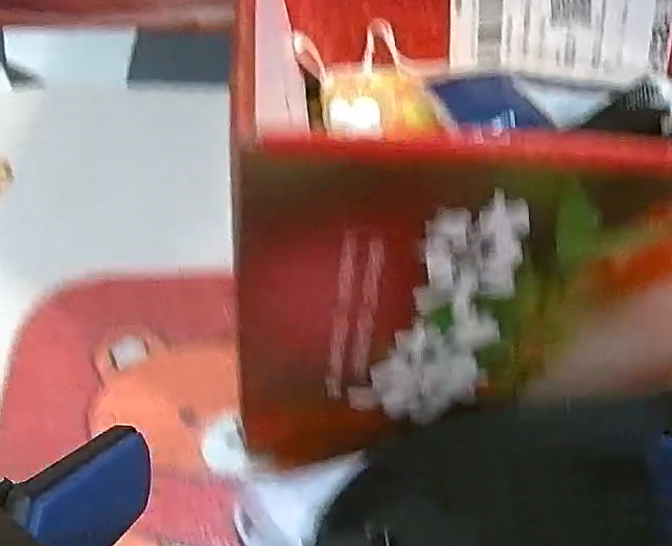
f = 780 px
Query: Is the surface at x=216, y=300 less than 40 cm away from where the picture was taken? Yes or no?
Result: Yes
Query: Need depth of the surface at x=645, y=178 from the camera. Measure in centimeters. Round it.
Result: 18 cm
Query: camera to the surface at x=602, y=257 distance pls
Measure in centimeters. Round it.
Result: 20 cm
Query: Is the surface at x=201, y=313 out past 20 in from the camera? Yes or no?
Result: No
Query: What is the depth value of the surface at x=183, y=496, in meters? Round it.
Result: 0.24 m
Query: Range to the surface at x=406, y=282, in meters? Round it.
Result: 0.20 m
